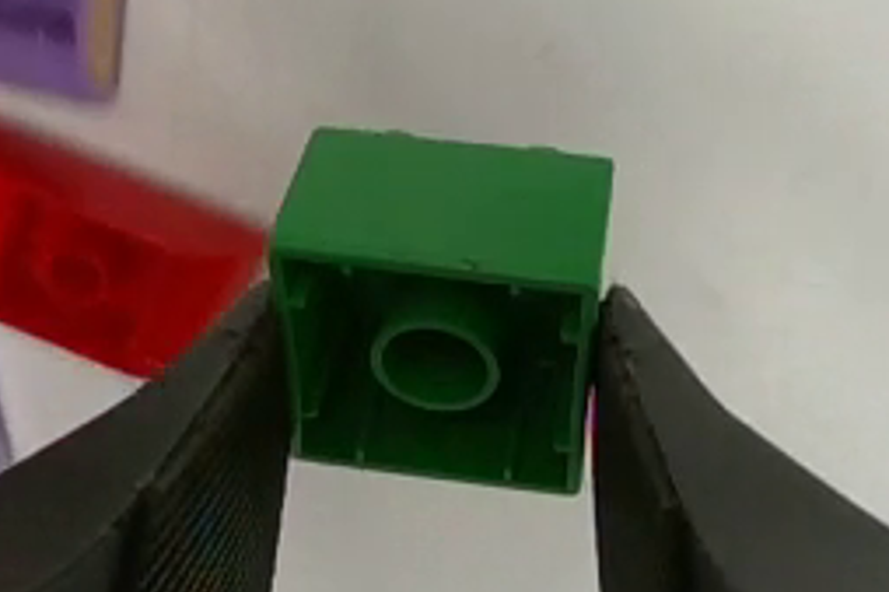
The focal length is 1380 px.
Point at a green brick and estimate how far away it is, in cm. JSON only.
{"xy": [435, 267], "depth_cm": 13.7}
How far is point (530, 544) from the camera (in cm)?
30.5
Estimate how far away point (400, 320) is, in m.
0.142
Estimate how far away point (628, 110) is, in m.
0.262
